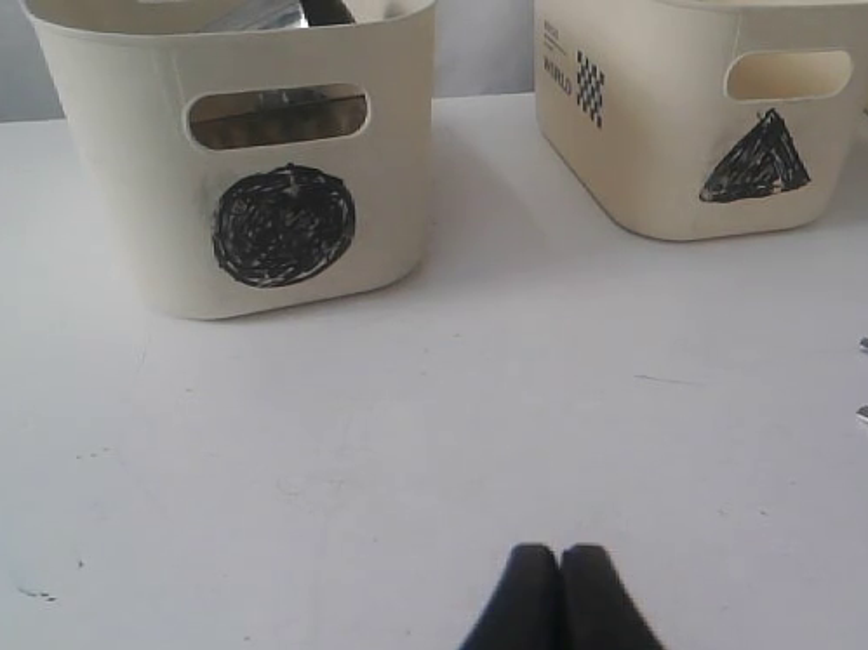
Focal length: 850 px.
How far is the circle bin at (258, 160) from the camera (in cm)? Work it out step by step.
True size ≈ 15.0 cm
Edge pixels: (84, 159), (428, 159)
Apparent size = 428 - 84 = 344 px
Depth = focal length × true size / apparent size = 850 × 15.0 / 344 = 37.1 cm
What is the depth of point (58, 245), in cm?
47.9
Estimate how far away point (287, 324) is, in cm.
43.3
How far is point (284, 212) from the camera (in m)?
0.399
